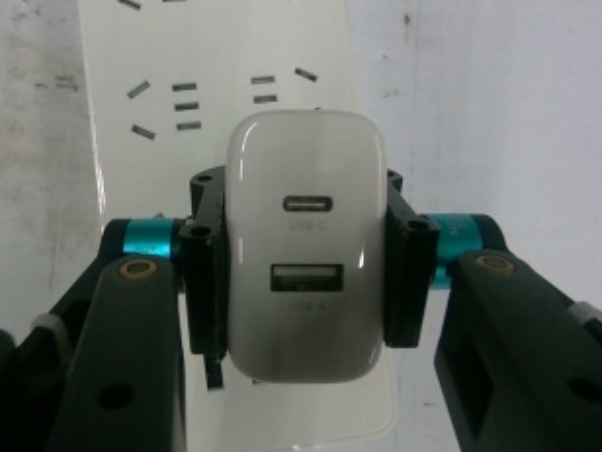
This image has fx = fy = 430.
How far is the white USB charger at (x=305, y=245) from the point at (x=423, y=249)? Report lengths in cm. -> 2.4 cm
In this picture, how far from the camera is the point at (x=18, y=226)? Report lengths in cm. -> 14.8 cm
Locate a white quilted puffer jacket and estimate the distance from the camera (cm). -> I can't answer that: there isn't a white quilted puffer jacket in the photo.
